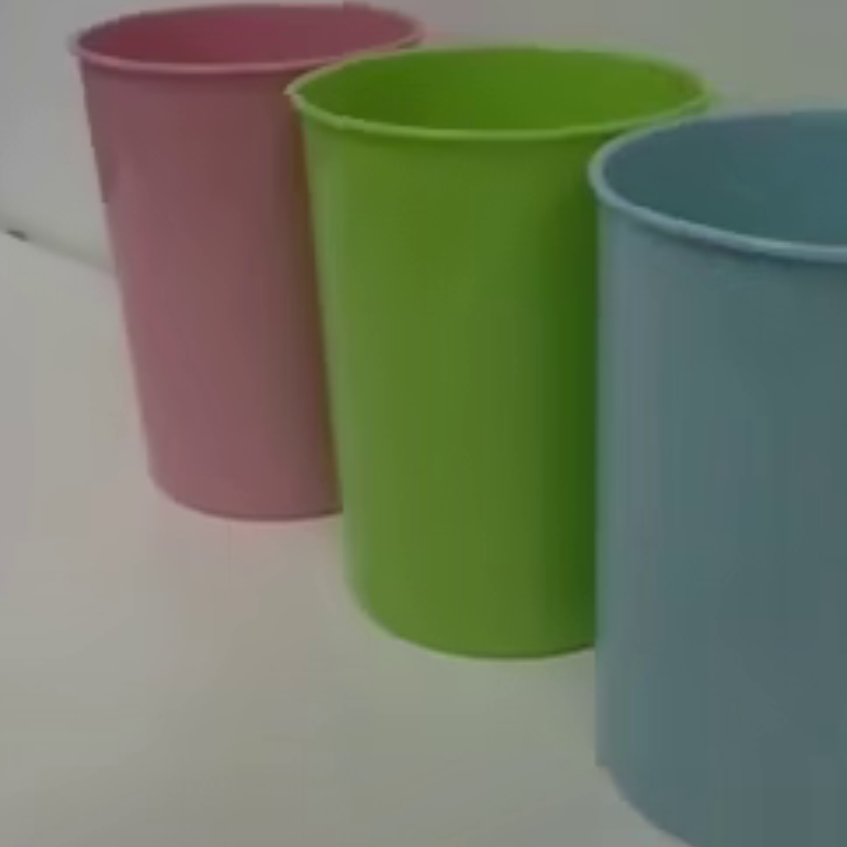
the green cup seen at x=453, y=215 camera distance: 48.0 centimetres
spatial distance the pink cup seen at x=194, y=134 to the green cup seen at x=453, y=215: 16.5 centimetres
